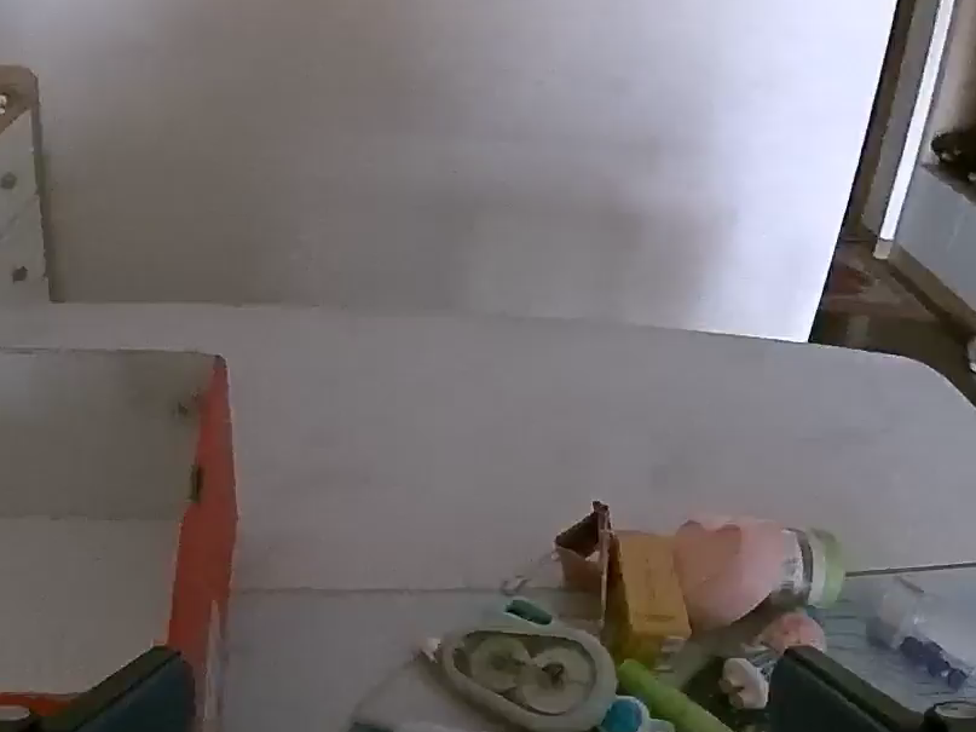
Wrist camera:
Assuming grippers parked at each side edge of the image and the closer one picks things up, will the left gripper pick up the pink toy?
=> no
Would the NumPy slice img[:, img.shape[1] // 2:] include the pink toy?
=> yes
